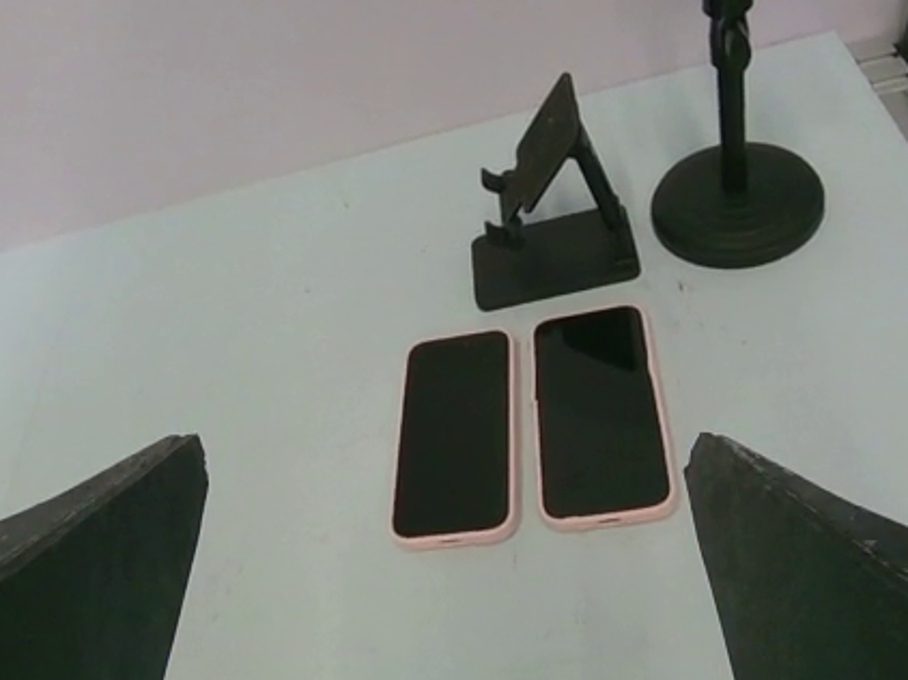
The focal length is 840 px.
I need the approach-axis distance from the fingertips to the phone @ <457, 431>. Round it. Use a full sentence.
Along where the gripper points, the separation between its tips and the phone @ <457, 431> is 0.21 m.

